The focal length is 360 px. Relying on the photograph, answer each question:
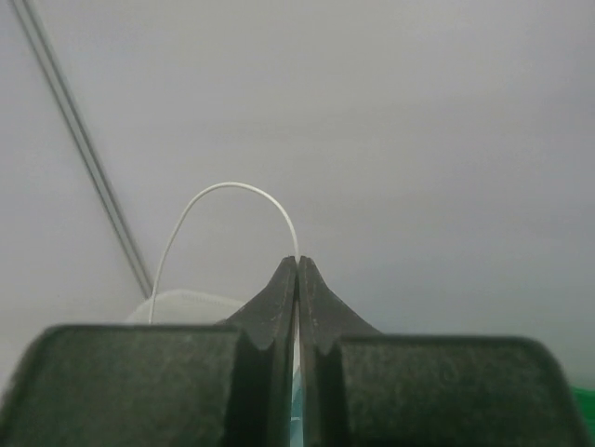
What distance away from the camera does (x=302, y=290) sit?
11.2 cm

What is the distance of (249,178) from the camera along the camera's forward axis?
710mm

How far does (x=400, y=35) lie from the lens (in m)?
0.501

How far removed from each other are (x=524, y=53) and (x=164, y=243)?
809 millimetres

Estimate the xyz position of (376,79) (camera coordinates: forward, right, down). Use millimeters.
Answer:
(539, 115, -213)

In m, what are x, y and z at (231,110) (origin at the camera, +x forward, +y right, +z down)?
(0.648, -0.121, -0.202)

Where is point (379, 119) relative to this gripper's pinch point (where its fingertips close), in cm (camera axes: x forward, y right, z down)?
(41.7, 12.7, -17.9)

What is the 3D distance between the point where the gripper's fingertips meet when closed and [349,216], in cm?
53.6

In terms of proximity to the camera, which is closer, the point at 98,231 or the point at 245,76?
the point at 245,76

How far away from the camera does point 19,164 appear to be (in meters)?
0.698

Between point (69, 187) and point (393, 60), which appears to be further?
point (69, 187)

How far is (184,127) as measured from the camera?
27.62 inches

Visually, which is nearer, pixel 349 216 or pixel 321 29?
pixel 321 29

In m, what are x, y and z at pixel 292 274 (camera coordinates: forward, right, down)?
(0.128, -0.003, 0.018)

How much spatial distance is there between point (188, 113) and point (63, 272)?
465mm

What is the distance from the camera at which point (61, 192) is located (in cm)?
77.8

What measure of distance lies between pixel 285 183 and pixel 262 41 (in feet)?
0.800

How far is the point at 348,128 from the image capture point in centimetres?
59.2

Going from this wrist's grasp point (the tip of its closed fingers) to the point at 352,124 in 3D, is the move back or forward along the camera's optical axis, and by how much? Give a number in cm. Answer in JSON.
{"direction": "forward", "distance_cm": 43.6}

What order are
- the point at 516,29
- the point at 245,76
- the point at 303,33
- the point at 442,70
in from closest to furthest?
the point at 516,29, the point at 442,70, the point at 303,33, the point at 245,76

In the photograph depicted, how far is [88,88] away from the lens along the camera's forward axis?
736 millimetres

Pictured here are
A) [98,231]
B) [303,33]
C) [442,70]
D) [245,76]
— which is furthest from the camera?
[98,231]

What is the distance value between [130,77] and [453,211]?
64.0cm

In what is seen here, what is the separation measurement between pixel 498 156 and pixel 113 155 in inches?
30.08

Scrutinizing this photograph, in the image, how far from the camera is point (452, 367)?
3.2cm

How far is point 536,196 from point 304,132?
1.241ft

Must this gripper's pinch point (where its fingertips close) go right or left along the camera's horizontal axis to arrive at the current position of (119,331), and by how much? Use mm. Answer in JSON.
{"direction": "left", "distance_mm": 16}
